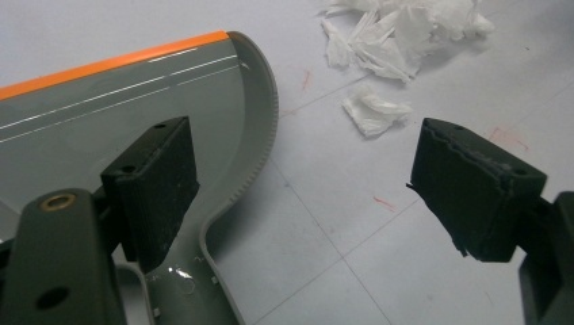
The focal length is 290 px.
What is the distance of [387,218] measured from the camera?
0.164 meters

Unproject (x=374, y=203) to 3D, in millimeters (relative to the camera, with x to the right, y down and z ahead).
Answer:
(50, 23, 167)

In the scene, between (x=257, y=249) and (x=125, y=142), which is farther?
(x=125, y=142)

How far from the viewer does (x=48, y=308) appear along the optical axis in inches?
1.82

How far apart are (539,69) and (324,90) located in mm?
187

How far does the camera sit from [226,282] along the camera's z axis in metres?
0.140

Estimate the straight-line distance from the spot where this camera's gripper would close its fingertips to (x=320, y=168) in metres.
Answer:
0.069

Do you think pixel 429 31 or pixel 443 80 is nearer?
pixel 429 31

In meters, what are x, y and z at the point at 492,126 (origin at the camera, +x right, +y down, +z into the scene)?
(0.144, -0.025, 0.205)

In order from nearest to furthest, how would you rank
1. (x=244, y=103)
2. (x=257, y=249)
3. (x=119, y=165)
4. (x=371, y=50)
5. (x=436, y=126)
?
1. (x=119, y=165)
2. (x=436, y=126)
3. (x=257, y=249)
4. (x=244, y=103)
5. (x=371, y=50)

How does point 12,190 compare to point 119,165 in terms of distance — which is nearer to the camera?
point 119,165

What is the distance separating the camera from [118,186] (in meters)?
0.069

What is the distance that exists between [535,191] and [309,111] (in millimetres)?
139

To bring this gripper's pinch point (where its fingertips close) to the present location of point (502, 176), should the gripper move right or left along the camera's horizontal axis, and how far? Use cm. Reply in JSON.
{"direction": "right", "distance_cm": 4.8}

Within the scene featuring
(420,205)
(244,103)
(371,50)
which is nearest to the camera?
(420,205)

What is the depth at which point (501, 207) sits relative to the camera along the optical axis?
71 millimetres

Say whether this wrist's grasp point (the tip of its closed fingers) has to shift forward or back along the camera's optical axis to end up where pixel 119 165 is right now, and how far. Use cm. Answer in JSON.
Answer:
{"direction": "back", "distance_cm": 3.5}

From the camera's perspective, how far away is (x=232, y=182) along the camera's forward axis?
159 millimetres

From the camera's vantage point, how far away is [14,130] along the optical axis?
0.544 feet

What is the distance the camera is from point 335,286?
0.144m

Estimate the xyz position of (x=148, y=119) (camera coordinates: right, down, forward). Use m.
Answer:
(-0.085, -0.026, 0.179)

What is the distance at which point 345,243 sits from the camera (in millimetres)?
155

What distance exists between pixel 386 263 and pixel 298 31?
0.182m

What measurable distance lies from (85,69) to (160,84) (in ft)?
0.163

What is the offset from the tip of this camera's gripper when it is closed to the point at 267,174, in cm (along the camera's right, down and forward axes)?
(-1.6, 1.1, 6.2)

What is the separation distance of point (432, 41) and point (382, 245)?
15.4cm

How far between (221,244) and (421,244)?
0.107 m
